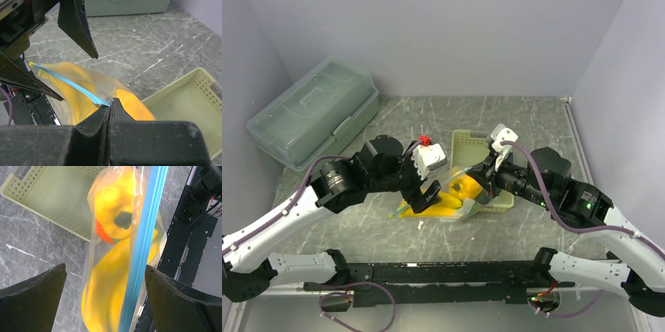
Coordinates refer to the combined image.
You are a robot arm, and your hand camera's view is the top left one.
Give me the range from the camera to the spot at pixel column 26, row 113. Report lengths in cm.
50.4
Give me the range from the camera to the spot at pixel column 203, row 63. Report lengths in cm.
54.9
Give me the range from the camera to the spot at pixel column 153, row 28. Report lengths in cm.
63.6
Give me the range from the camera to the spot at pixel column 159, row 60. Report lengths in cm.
56.7
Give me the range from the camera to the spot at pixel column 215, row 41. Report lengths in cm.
59.2
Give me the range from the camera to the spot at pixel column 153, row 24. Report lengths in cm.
64.7
